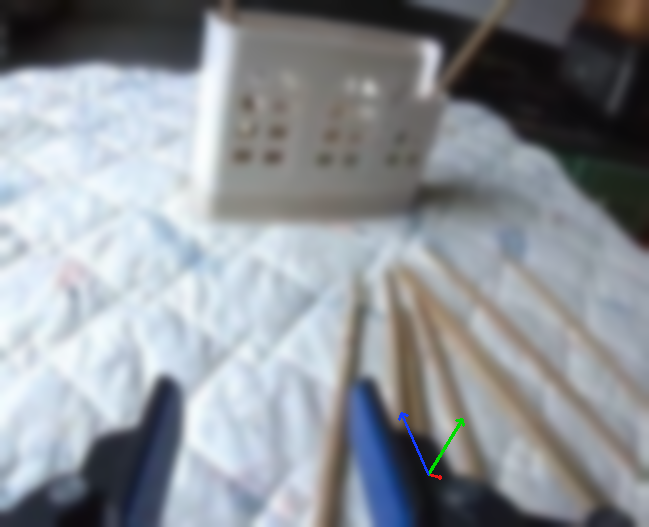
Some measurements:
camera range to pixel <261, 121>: 32.7 cm
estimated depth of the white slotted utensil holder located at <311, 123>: 34.1 cm
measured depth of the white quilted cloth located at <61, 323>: 25.2 cm
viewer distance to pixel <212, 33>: 29.8 cm
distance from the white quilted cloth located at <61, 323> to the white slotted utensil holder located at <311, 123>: 20.5 cm
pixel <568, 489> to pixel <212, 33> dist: 33.9 cm
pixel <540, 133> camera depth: 91.3 cm
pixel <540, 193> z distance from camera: 56.1 cm
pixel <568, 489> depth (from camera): 23.5 cm
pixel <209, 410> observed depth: 23.3 cm
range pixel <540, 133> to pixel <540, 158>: 31.5 cm
